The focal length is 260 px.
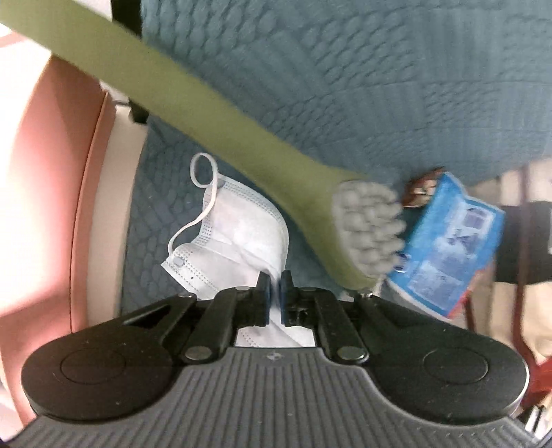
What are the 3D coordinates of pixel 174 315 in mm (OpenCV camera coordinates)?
(-33, 33, 77)

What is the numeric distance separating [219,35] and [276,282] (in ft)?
0.45

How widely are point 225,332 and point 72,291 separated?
0.15 meters

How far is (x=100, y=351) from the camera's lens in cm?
5.1

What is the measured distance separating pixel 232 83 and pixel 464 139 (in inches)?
7.60

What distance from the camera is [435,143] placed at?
0.19 metres

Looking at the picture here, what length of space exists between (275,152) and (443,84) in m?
0.12

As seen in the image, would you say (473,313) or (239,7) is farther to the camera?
(473,313)

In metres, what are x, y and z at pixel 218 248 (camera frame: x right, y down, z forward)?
(-0.035, 0.020, 0.158)

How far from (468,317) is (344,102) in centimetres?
28.2

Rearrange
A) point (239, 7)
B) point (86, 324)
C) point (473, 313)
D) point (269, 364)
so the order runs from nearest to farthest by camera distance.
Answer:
point (269, 364) → point (239, 7) → point (86, 324) → point (473, 313)

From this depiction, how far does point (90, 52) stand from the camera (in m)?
0.08

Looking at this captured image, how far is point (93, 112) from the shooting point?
5.77 inches

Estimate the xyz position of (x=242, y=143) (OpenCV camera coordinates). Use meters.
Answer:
(-0.017, -0.039, 0.133)

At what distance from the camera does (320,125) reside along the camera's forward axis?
7.37 inches

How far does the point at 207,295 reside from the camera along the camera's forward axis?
0.15 metres

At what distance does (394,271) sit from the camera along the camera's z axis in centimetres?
23.0

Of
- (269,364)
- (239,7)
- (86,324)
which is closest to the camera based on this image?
(269,364)

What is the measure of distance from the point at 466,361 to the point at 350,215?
126 millimetres

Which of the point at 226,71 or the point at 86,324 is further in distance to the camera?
the point at 86,324

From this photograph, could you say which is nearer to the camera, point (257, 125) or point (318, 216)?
point (257, 125)

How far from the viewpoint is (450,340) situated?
56mm

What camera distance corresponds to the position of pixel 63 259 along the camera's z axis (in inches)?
5.05
